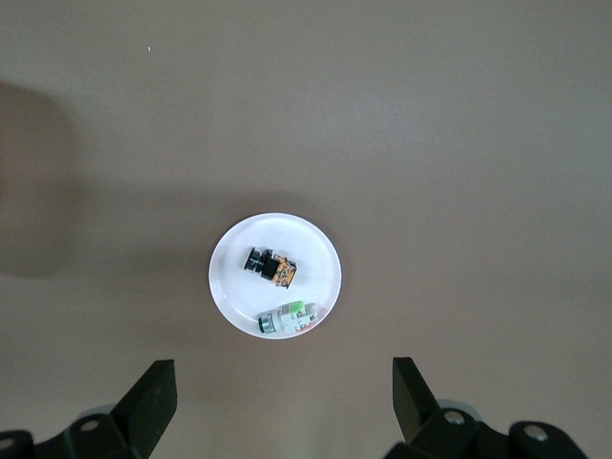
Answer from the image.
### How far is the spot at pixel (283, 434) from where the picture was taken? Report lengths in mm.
Maybe 587 millimeters.

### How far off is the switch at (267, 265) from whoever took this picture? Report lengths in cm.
49.7 centimeters from the camera.

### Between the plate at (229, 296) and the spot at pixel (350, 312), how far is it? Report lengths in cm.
They're about 17.8 centimeters apart.

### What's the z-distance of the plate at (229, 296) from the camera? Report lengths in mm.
About 533 millimeters from the camera.

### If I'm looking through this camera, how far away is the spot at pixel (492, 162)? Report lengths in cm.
51.3 centimeters from the camera.

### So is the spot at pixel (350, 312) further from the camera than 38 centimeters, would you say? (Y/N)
Y

